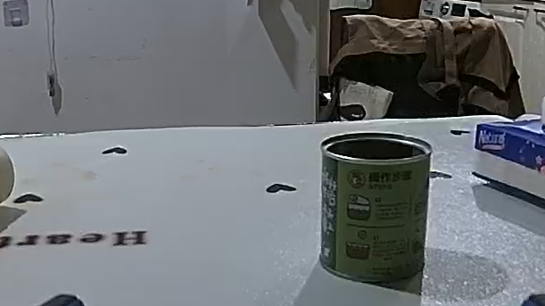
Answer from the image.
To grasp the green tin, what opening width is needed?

6.9 cm

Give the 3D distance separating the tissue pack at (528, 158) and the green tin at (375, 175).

21.5 cm

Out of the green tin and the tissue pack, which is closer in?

the green tin

